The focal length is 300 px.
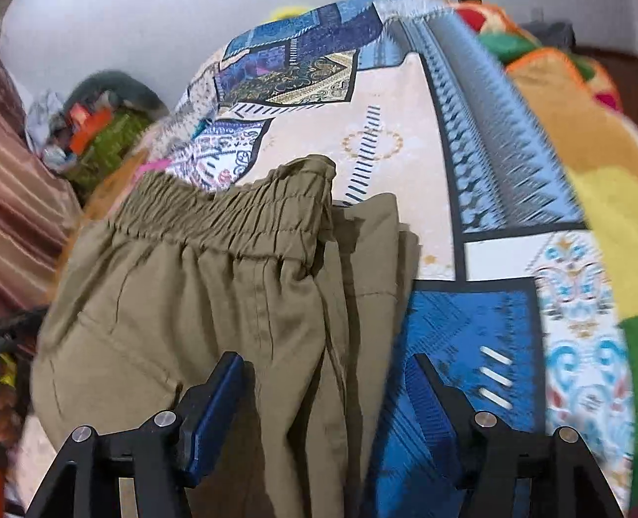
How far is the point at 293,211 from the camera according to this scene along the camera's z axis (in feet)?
0.49

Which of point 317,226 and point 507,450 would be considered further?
point 317,226

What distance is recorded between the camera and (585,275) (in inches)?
4.43

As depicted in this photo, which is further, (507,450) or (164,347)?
(164,347)

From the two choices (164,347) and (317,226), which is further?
(317,226)

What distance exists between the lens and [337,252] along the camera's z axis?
0.14 metres

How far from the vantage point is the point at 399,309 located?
138mm

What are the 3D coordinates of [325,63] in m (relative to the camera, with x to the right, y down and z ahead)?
(0.008, -0.274, 0.361)

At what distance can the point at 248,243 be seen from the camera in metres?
0.15

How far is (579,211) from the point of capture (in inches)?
5.24

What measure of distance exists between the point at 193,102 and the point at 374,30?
463mm

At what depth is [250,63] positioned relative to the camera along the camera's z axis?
1.842 ft

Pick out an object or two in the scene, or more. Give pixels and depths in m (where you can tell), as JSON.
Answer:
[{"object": "pants", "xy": [195, 313], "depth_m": 0.131}, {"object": "colourful blanket", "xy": [628, 234]}]

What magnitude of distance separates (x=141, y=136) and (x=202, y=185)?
1083mm

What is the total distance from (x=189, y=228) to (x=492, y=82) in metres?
0.29

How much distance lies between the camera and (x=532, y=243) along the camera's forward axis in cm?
13.9

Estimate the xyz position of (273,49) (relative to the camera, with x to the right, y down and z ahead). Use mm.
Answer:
(-102, -477, 566)

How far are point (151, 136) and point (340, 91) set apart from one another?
0.95m
